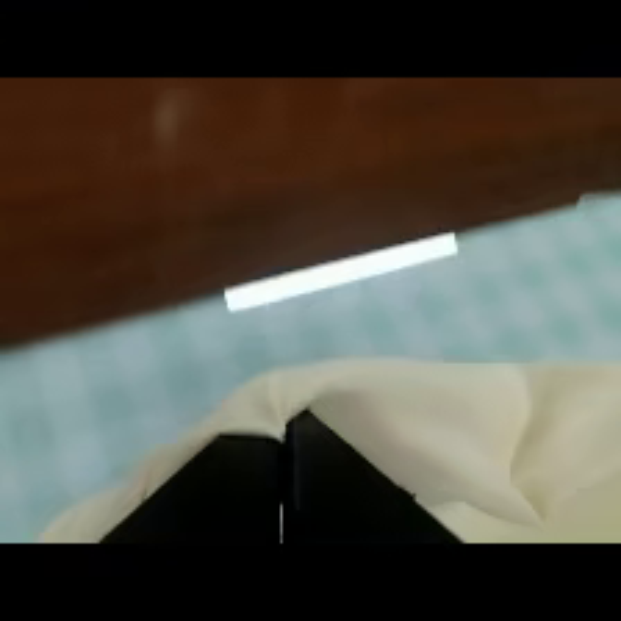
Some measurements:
Q: Next: depth of pixel <564, 239> minus depth of pixel <115, 284>. (Unit: metres)
A: Estimated 0.168 meters.
Q: Tell me how far into the scene pixel <586, 278> sits, measured from the camera. (Unit: metres)
A: Estimated at 0.860 meters.
Q: camera to pixel <400, 353> distance pls
(Unit: metres)
A: I'd say 0.743 meters.
Q: How far is pixel <361, 350> from me, looking through this camera? (Unit: metres)
A: About 0.733 meters.
Q: Checking: how far is pixel <469, 300> from pixel <286, 325>? (Unit: metres)
A: 0.233 meters
Q: Distance of pixel <469, 300> from the lens? (Unit: metres)
A: Roughly 0.799 meters.
